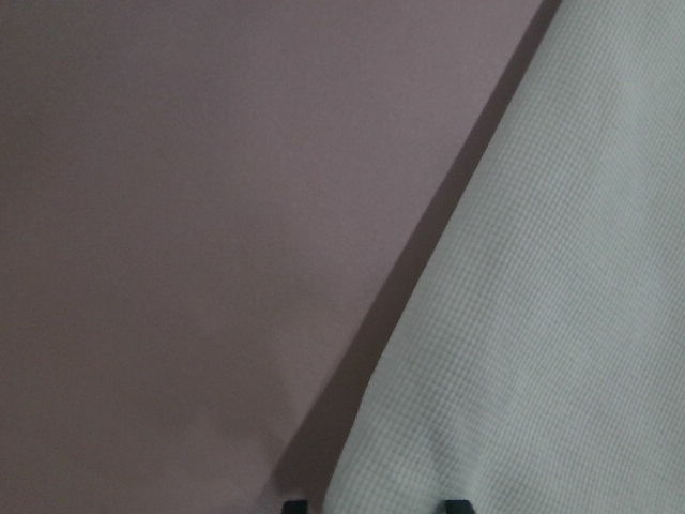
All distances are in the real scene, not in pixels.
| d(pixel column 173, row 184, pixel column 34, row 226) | 4.4 centimeters |
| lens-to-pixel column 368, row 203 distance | 17.3 centimeters |
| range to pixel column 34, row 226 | 15.4 centimeters |
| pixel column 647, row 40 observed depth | 19.4 centimeters |
